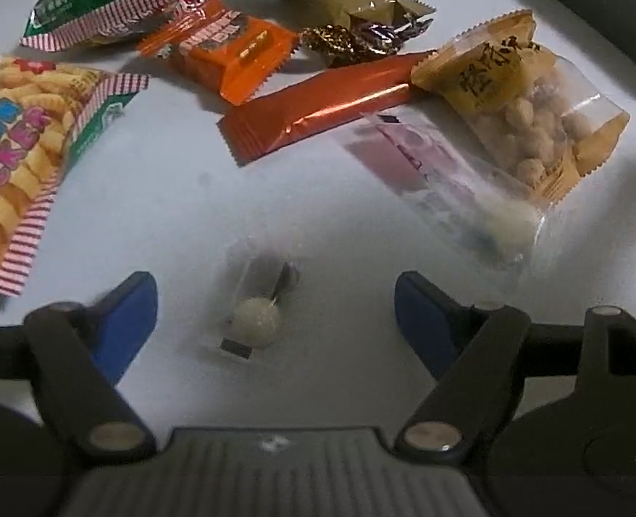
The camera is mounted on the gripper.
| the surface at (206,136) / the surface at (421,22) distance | 12.3 cm |
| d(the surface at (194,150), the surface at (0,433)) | 17.2 cm |
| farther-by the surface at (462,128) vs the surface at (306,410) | 7.0 cm |
